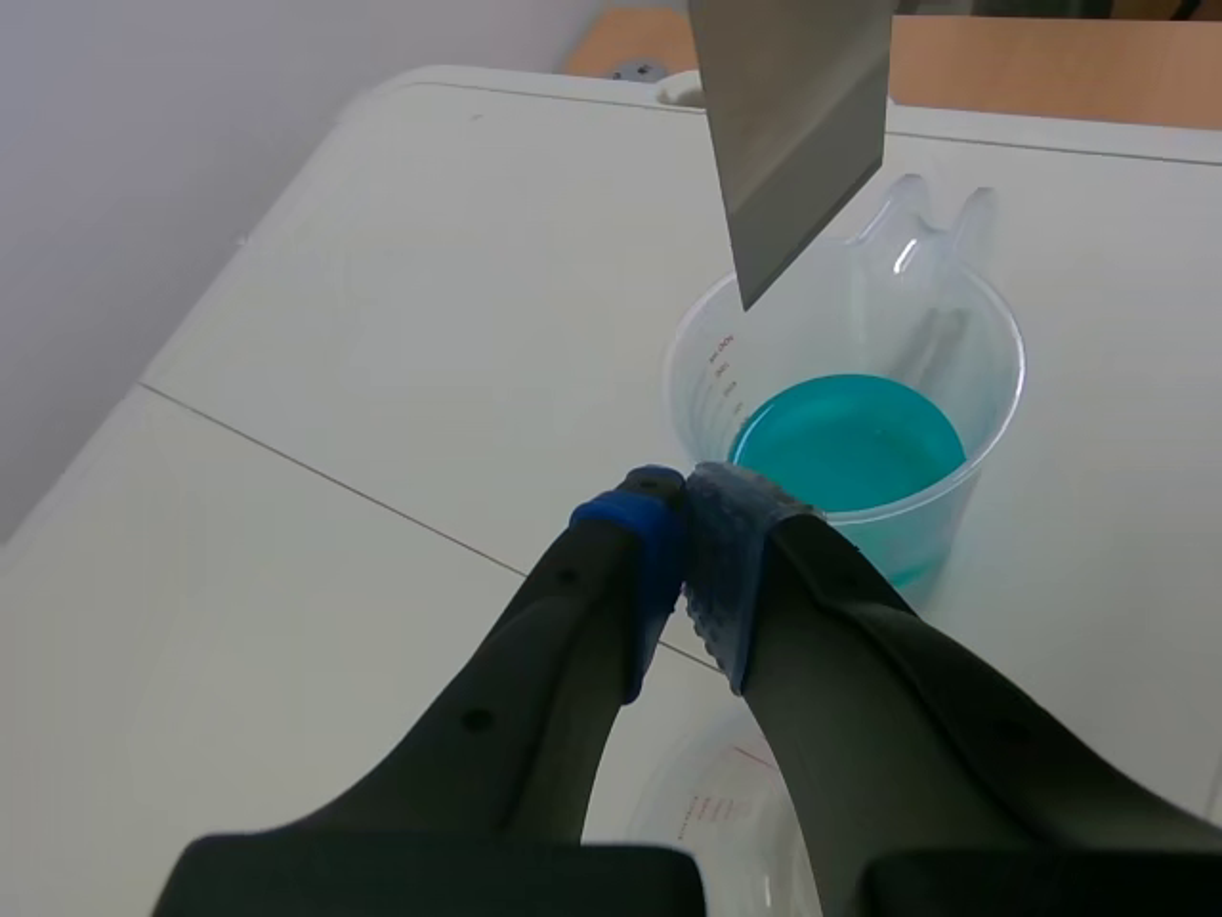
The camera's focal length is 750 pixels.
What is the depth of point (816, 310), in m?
0.251
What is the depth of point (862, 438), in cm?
26.4
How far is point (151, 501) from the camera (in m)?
0.397
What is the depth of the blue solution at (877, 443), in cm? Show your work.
Actual size ≈ 7.4 cm
Opposite edges: (734, 443), (961, 443)
Size in the image = 961 - 734 = 227 px
Distance from the camera = focal length × actual size / size in the image = 750 × 7.4 / 227 = 24.4 cm
